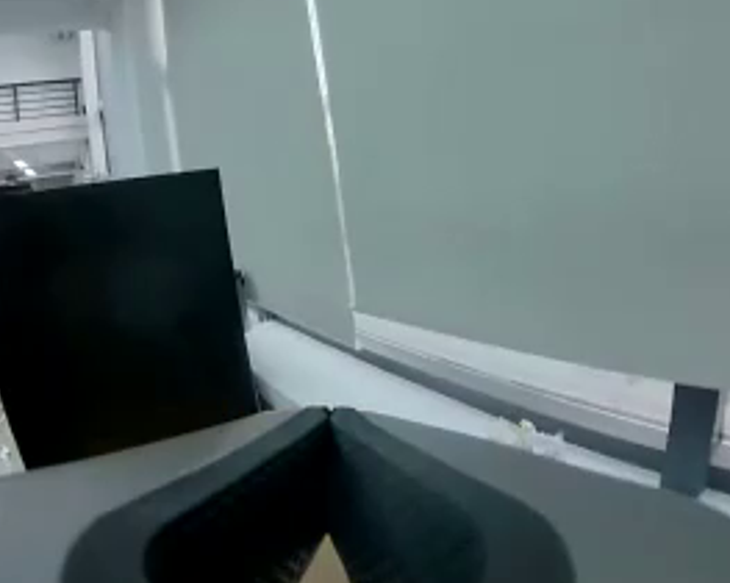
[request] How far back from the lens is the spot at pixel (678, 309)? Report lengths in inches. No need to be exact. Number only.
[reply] 21
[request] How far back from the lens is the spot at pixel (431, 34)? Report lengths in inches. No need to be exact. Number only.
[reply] 28
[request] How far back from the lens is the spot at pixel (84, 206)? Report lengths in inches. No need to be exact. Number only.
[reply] 20
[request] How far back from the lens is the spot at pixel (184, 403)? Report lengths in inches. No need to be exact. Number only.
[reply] 25
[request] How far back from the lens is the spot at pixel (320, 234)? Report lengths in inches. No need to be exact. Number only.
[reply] 49
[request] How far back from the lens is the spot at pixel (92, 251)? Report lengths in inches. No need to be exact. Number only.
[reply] 21
